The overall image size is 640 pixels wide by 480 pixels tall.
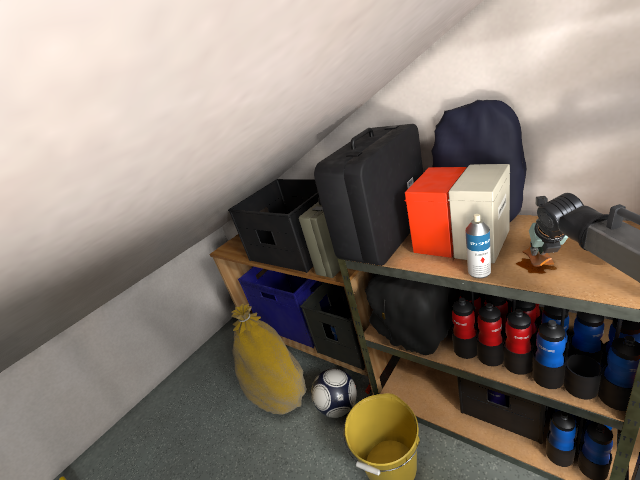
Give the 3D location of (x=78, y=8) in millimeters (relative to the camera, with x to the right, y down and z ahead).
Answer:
(-123, -118, 180)

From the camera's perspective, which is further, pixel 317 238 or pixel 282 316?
pixel 282 316

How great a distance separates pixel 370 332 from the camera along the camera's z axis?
4.830 ft

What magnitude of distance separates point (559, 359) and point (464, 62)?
0.934 metres

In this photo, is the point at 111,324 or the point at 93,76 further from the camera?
the point at 111,324

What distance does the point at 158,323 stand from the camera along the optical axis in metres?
2.159

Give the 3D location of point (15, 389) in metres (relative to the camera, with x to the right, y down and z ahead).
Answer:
(-1.408, 0.691, 1.640)

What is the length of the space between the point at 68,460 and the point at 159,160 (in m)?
2.170

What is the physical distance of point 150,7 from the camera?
0.694 feet

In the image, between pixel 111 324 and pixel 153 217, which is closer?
pixel 153 217

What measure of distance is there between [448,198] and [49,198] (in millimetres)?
930

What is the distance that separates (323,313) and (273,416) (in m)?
0.664

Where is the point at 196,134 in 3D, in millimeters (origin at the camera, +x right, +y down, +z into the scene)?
(-160, -137, 460)

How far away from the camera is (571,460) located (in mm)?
1219

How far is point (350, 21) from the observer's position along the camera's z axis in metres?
0.454

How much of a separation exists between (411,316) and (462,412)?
0.613 m

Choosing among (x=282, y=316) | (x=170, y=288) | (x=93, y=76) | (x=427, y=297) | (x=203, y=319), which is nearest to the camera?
(x=93, y=76)

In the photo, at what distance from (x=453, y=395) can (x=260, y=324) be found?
912 millimetres

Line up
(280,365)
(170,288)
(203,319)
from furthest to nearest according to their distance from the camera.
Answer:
(203,319) → (170,288) → (280,365)

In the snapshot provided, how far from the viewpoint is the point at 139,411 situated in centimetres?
205.0

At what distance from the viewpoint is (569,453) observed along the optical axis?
1.193 metres

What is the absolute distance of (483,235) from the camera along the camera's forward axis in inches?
36.62

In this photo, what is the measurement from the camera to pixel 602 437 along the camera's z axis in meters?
1.095
